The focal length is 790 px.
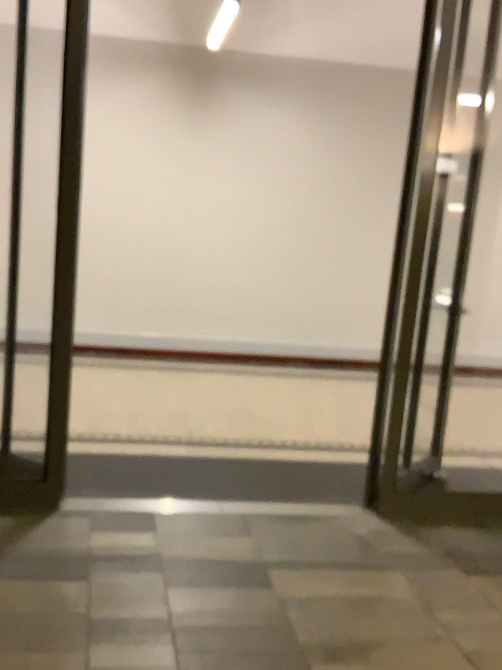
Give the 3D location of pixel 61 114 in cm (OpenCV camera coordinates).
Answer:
(-86, -101, 357)

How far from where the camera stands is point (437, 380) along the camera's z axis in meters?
4.74

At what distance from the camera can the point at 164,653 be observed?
8.84 feet

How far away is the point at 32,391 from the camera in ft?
13.7

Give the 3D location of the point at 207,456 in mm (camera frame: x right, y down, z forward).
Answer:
(-260, 726, 4690)

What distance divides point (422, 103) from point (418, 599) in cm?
227

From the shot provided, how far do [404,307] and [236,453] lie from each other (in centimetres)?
145

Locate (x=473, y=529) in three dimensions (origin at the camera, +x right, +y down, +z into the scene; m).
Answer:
(1.14, 1.00, 4.11)

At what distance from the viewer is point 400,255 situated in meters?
4.00

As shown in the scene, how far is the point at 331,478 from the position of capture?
4.58 m

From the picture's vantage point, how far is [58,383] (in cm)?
375

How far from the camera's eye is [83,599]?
9.85ft

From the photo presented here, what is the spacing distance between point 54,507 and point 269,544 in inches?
41.5

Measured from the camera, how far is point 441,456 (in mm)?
4876

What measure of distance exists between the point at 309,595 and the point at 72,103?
240cm

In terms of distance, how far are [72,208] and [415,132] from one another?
5.52ft

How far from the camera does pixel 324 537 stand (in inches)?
151
